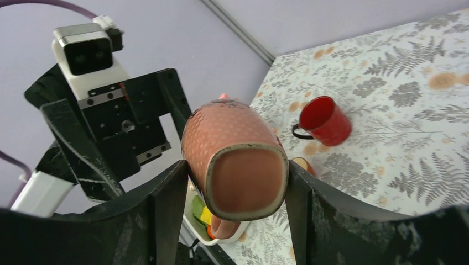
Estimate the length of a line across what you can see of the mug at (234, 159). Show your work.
Real size ≈ 7.8 cm
Edges: (203, 104), (267, 216)
Apparent size = sqrt((267 - 203)^2 + (216 - 104)^2) = 129 px
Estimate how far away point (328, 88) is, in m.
0.658
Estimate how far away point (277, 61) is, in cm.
95.9
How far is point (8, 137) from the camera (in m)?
0.643
